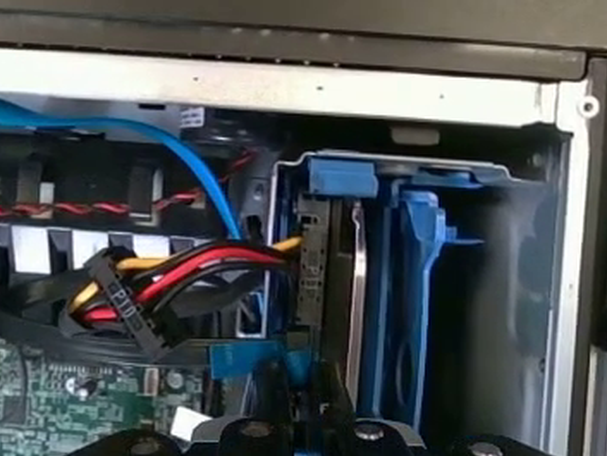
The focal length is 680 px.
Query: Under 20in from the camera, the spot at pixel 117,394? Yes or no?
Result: yes
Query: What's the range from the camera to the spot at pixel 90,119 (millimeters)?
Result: 176mm
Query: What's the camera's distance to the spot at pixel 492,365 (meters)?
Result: 0.206m
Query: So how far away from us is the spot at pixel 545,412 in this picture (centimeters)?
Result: 17.2cm
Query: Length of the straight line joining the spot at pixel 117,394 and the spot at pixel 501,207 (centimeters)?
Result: 19.5cm
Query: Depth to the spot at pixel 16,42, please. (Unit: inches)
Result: 5.9in
